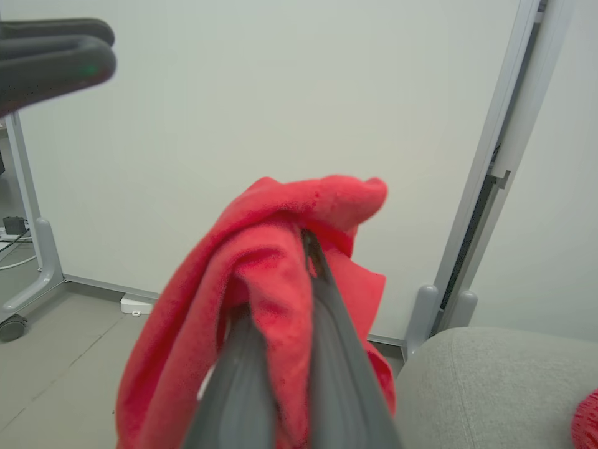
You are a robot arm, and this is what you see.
Which lies at the greater depth: point [561, 389] or point [510, 321]?
The more distant is point [510, 321].
Please determine how far apart point [47, 111] and point [183, 196] are.
My estimate is 34.9 centimetres.
Point [561, 389] and point [192, 161]: distance?
It's about 65.5 centimetres.
What depth would a depth sensor at the camera report for point [481, 129]?
Roughly 51.7 centimetres from the viewpoint.
Could you estimate how far point [47, 252] is from the camera?
That's 77.7 centimetres.
Report the depth value at point [47, 111].
Depth: 63.5 centimetres.
Estimate how far from the lens point [192, 161] is.
Maybe 62.6 centimetres.
